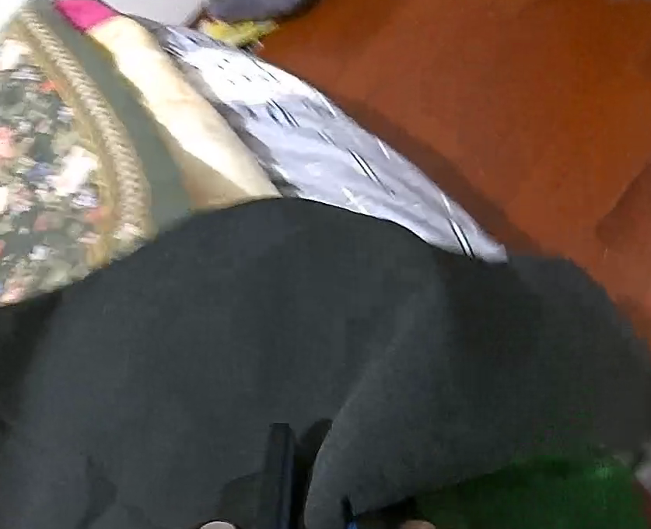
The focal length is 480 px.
From where this photo was taken, how far away is the spot at x=611, y=224?
Answer:
roughly 23.9 in
Which of these is closer to the viewer: the spot at x=582, y=253 or the spot at x=407, y=139?
Answer:
the spot at x=582, y=253
Tell me how far into the scene the spot at x=58, y=336 sits, measured from the camera.
Answer:
roughly 7.0 in
From where this photo was taken, how far away is the spot at x=160, y=110?
Answer:
roughly 15.2 in
